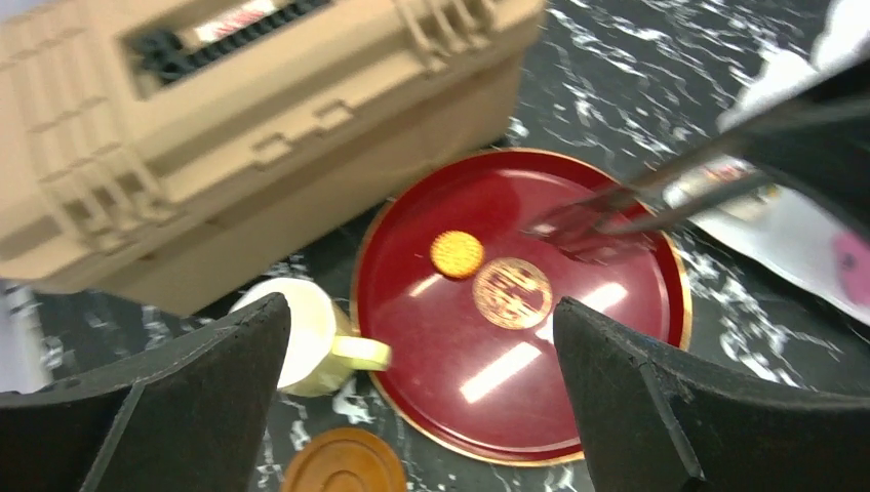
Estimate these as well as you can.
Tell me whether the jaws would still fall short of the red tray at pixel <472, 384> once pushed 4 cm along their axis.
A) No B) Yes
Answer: B
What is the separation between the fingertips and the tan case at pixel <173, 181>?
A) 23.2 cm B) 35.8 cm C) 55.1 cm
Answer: A
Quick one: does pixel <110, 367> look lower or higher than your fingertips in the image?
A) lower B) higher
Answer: A
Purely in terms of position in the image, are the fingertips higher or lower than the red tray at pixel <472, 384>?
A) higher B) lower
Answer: A
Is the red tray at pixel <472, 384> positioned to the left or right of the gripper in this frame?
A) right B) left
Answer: A
